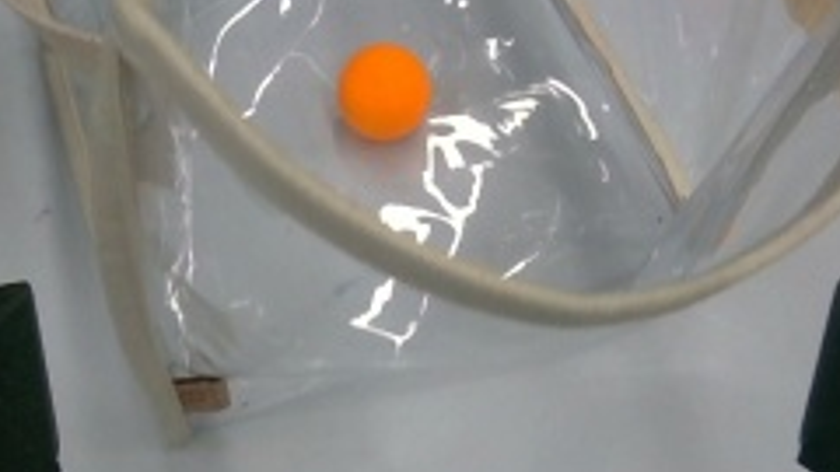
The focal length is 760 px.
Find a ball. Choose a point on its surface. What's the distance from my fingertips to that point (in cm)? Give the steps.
Where the fingertips would meet: at (433, 365), depth ≈ 11.2 cm
Ball: at (386, 92), depth ≈ 32.3 cm
Forward = object depth - fingertip depth = 32.3 - 11.2 = 21.1 cm
Right of the fingertips ≈ -0.3 cm
Down from the fingertips ≈ -10.4 cm
Distance = sqrt(forward^2 + right^2 + down^2) = sqrt(21.1^2 + (-0.3)^2 + (-10.4)^2) = 23.5 cm
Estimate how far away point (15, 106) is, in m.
0.355
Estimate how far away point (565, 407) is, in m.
0.309
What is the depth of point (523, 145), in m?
0.342
